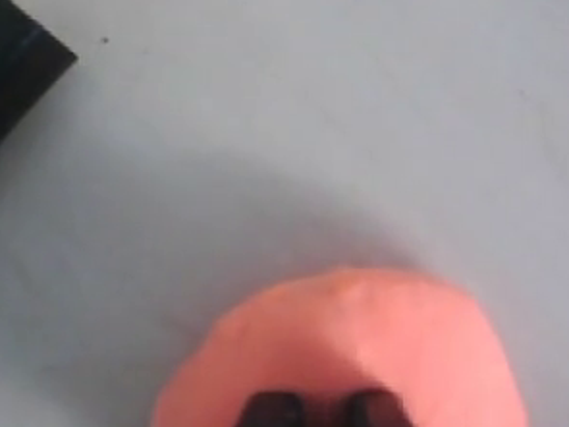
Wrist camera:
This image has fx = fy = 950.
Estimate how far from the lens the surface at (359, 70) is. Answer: 5.5 inches
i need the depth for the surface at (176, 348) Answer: 5.5 inches
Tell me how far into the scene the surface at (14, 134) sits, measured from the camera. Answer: 5.7 inches
